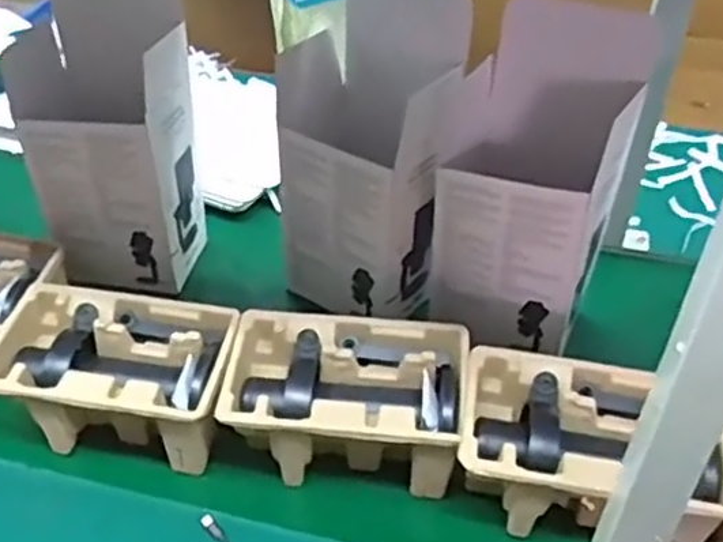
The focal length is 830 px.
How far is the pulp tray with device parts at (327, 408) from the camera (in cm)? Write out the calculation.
Edge pixels: (215, 406), (459, 406)
True span ≈ 24.0 cm
Apparent span = 459 - 215 = 244 px
Depth = focal length × true span / apparent span = 830 × 24.0 / 244 = 81.6 cm
